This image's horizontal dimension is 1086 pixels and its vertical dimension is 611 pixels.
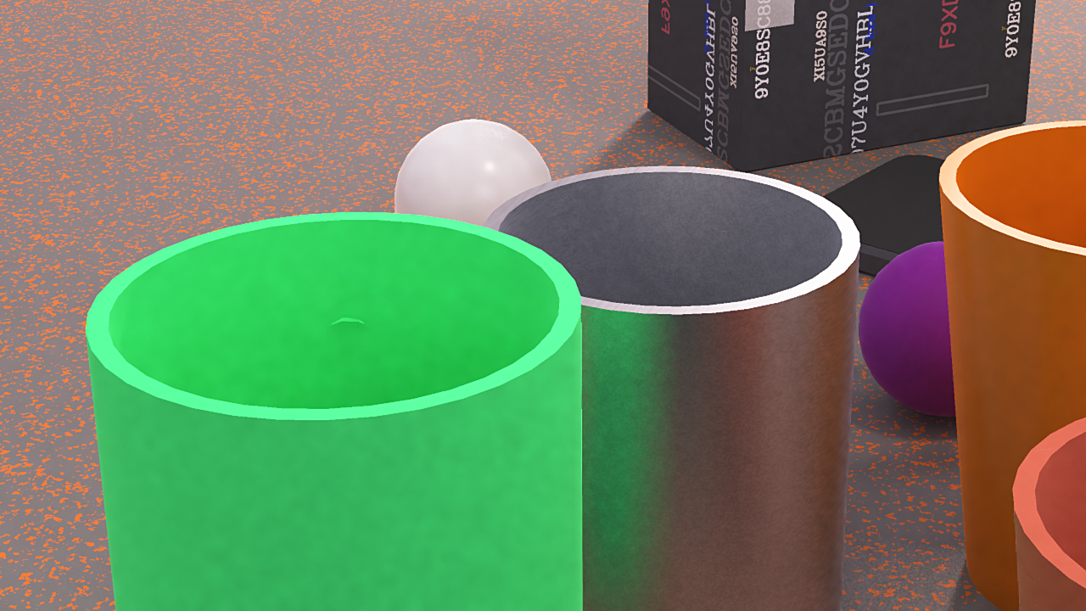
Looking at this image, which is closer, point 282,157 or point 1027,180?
point 1027,180

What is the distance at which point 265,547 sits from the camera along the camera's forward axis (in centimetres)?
28.5

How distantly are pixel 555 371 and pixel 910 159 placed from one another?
0.350 meters

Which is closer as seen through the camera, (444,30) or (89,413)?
(89,413)

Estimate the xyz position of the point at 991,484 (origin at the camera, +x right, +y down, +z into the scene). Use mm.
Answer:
(84, 34, 417)

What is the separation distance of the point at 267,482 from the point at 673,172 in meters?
0.162

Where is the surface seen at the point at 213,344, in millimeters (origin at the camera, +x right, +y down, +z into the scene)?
(-50, 6, 334)

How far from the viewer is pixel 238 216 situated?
24.16 inches

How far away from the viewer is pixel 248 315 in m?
0.336

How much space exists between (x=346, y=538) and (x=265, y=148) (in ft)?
1.279

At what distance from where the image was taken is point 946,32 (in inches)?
25.52

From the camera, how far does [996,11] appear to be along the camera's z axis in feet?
2.141

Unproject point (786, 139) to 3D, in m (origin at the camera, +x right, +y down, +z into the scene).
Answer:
(0.070, -0.048, 0.640)

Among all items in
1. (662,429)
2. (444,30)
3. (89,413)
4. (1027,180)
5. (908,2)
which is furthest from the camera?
(444,30)

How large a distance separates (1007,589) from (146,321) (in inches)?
7.34

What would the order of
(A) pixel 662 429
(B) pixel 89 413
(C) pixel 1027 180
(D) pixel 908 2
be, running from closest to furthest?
(A) pixel 662 429 < (C) pixel 1027 180 < (B) pixel 89 413 < (D) pixel 908 2

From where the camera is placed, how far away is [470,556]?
0.954 ft

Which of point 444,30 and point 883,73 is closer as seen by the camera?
point 883,73

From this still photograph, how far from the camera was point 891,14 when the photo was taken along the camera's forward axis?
0.638m

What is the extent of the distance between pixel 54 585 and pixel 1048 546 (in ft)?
0.728

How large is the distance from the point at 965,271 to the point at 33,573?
0.193m

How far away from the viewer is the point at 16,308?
56.0cm

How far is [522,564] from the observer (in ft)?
0.979
